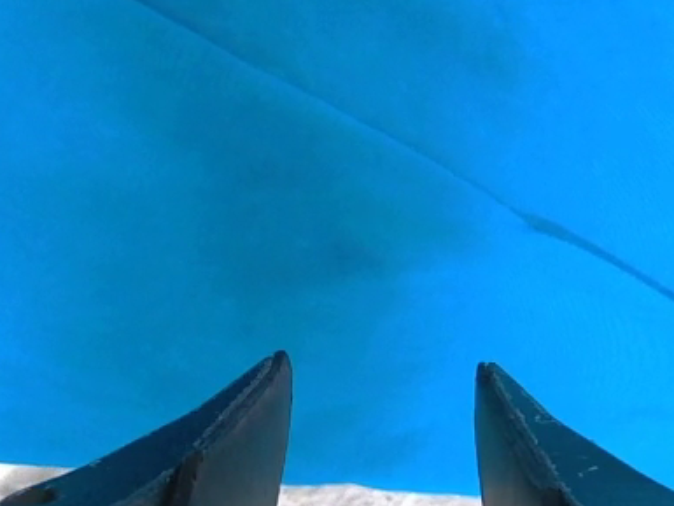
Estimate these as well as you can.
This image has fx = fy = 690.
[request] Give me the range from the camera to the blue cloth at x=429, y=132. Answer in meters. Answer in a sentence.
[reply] The depth of the blue cloth at x=429, y=132 is 0.190 meters.
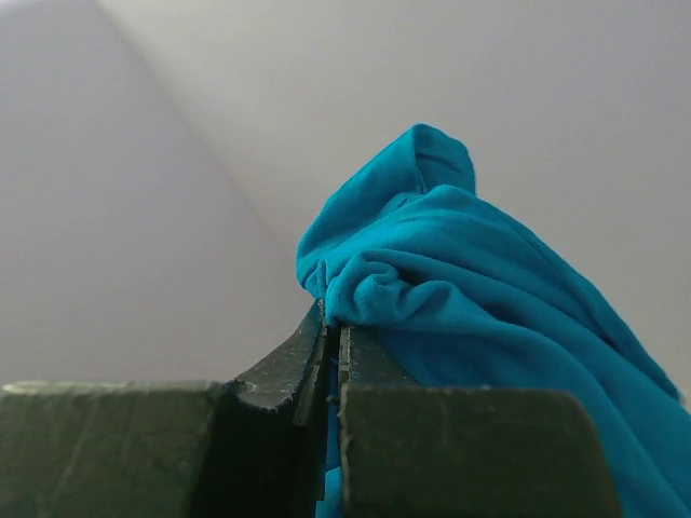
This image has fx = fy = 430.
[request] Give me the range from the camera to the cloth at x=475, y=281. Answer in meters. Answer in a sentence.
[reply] The depth of the cloth at x=475, y=281 is 0.124 meters.
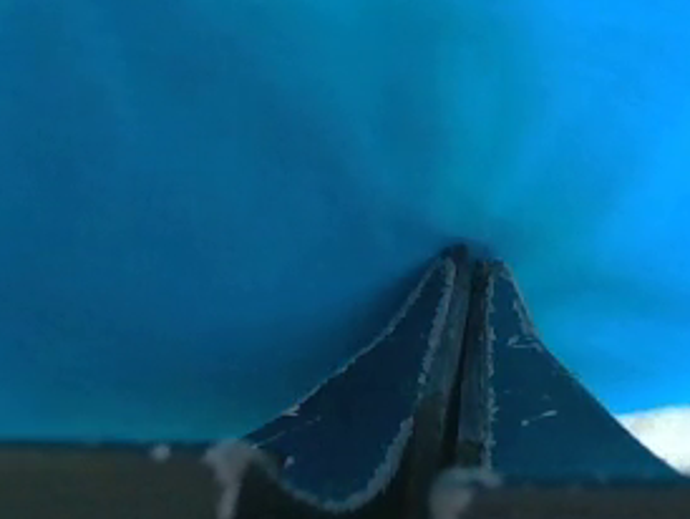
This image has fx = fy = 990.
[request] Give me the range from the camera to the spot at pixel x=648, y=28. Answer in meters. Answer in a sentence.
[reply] The depth of the spot at pixel x=648, y=28 is 0.148 meters.
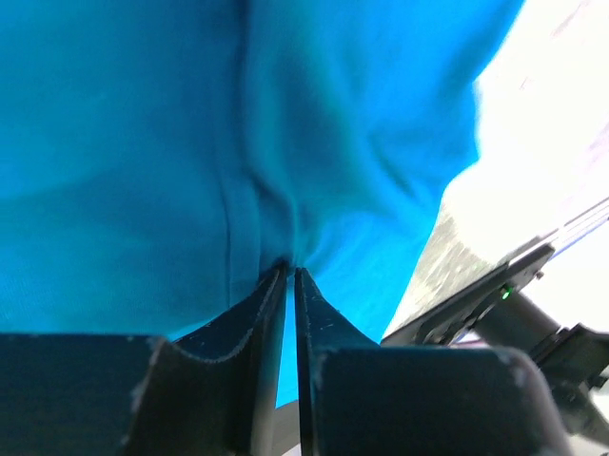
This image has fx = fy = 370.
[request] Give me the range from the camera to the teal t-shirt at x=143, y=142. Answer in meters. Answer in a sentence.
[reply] The depth of the teal t-shirt at x=143, y=142 is 0.094 meters.
